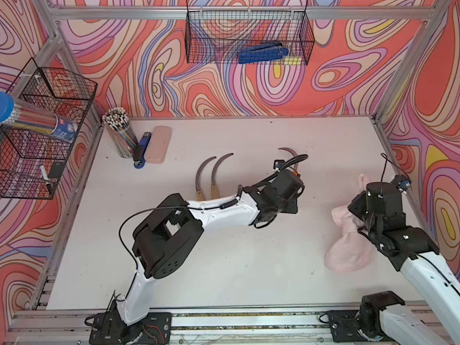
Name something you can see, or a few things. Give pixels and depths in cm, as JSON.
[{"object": "blue stapler", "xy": [138, 150], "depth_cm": 107.5}, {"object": "blue tool in basket", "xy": [276, 50], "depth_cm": 87.5}, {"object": "pink case", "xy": [157, 151], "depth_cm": 108.7}, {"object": "cup of pencils", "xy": [116, 120], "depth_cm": 96.6}, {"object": "yellow item in basket", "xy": [289, 60], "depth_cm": 86.0}, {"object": "clear tube blue cap", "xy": [0, 106], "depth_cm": 63.5}]
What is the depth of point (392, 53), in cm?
105.0
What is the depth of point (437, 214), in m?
0.932
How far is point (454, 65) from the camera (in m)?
0.852
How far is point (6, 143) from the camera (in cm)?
70.6
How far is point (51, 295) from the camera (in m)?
0.809
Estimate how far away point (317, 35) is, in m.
0.999
